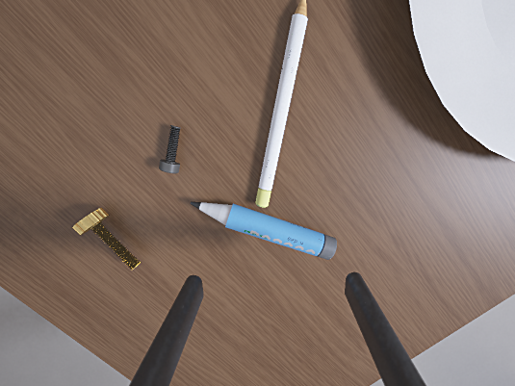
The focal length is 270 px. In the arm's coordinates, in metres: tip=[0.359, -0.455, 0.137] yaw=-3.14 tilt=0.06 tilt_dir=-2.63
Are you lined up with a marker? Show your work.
Marker: pixel (270, 229)
Where the gripper would land: (269, 244)
Gap right in the image ≈ 0.001 m
Gap up in the image ≈ 0.017 m
Image right, in the arm's axes = (cos(yaw), sin(yaw)) = (cos(-3.14), sin(-3.14)) = (-1.000, -0.002)
Image up, in the arm's axes = (-sin(yaw), cos(yaw)) = (0.002, -1.000)
Move = gap right × image right + gap up × image up = 0.001 × (-1.000, -0.002) + 0.017 × (0.002, -1.000) = (-0.001, -0.017) m
Goal = tip + move = (0.359, -0.455) + (-0.001, -0.017) = (0.358, -0.472) m
Length of the move = √((-0.001)² + (-0.017)²) = 0.017 m
Lined up (within 0.02 m)? 0.017 < 0.02, so yes
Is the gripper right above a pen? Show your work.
Pen: pixel (282, 102)
Where the gripper would land: (269, 244)
Gap right in the image ≈ 0.009 m
Gap up in the image ≈ 0.089 m
Image right, in the arm's axes = (cos(yaw), sin(yaw)) = (cos(-3.14), sin(-3.14)) = (-1.000, -0.002)
Image up, in the arm's axes = (-sin(yaw), cos(yaw)) = (0.002, -1.000)
Move = gap right × image right + gap up × image up = 0.009 × (-1.000, -0.002) + 0.089 × (0.002, -1.000) = (-0.009, -0.089) m
Goal = tip + move = (0.359, -0.455) + (-0.009, -0.089) = (0.350, -0.544) m
Length of the move = √((-0.009)² + (-0.089)²) = 0.089 m
Lined up (within 0.02 m)? 0.089 ≥ 0.02, so no
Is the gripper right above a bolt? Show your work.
Bolt: pixel (171, 152)
Where the gripper would land: (269, 244)
Gap right in the image ≈ -0.055 m
Gap up in the image ≈ 0.063 m
Image right, in the arm's axes = (cos(yaw), sin(yaw)) = (cos(-3.14), sin(-3.14)) = (-1.000, -0.002)
Image up, in the arm's axes = (-sin(yaw), cos(yaw)) = (0.002, -1.000)
Move = gap right × image right + gap up × image up = -0.055 × (-1.000, -0.002) + 0.063 × (0.002, -1.000) = (0.055, -0.063) m
Goal = tip + move = (0.359, -0.455) + (0.055, -0.063) = (0.414, -0.518) m
Length of the move = √(0.055² + (-0.063)²) = 0.084 m
Lined up (within 0.02 m)? 0.084 ≥ 0.02, so no
